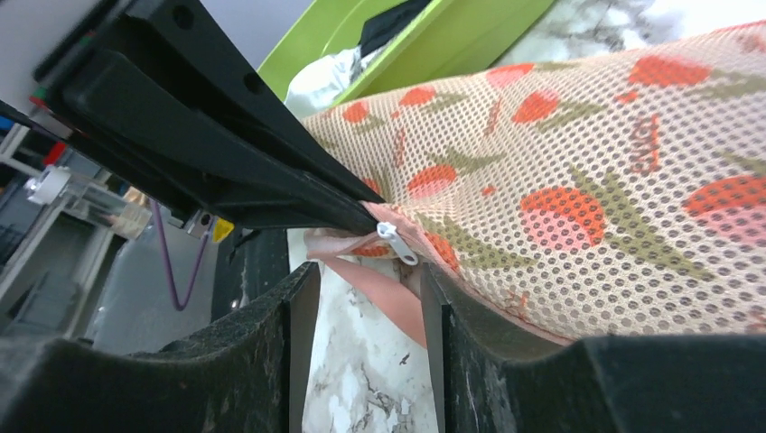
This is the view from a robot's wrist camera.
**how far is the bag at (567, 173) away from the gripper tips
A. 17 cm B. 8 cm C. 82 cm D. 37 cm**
B

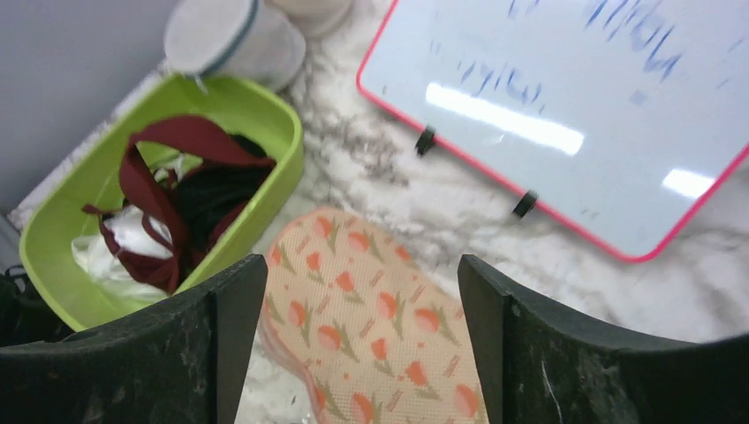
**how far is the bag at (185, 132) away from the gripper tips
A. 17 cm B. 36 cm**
B

